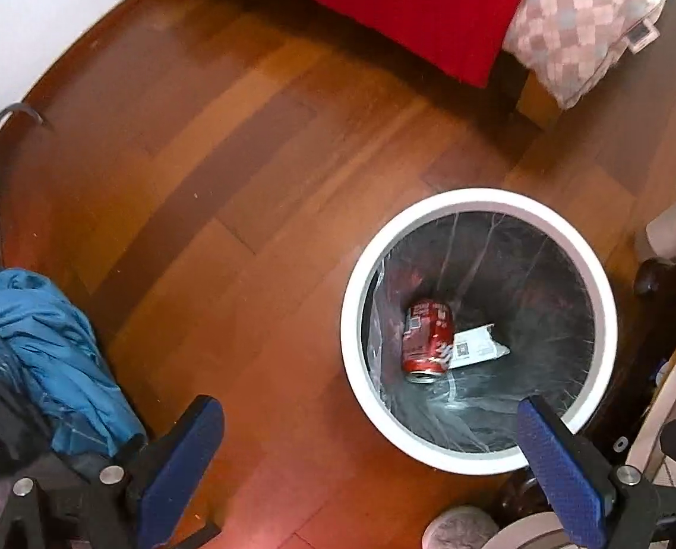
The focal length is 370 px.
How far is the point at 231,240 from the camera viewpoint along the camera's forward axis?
610 millimetres

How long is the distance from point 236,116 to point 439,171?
423 mm

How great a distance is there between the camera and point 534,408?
90mm

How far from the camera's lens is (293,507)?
1.584 feet

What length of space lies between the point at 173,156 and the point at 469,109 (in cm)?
60.3

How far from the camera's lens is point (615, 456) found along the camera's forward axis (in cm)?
38.2

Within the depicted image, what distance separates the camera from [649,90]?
613 mm

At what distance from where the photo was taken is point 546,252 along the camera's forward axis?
308mm

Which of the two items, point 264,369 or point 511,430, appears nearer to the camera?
point 511,430

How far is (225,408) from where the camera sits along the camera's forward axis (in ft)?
1.76

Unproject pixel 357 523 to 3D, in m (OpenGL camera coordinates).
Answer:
(0.022, -0.379, -0.465)

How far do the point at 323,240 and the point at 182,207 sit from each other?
28.8 centimetres

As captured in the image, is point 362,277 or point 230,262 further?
point 230,262

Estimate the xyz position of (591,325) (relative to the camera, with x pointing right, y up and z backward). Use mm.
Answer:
(229, -44, -272)

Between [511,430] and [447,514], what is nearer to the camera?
[511,430]

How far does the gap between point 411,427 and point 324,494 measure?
298 mm

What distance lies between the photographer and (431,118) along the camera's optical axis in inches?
24.84

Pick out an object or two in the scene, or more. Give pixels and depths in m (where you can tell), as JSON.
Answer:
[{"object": "checked pillow", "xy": [591, 9]}, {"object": "grey slipper", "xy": [460, 538], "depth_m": 0.385}, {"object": "white paper packet", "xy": [478, 350], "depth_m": 0.444}, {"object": "round white-rimmed trash bin", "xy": [365, 377], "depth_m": 0.273}, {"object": "red soda can", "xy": [427, 344], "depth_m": 0.449}]
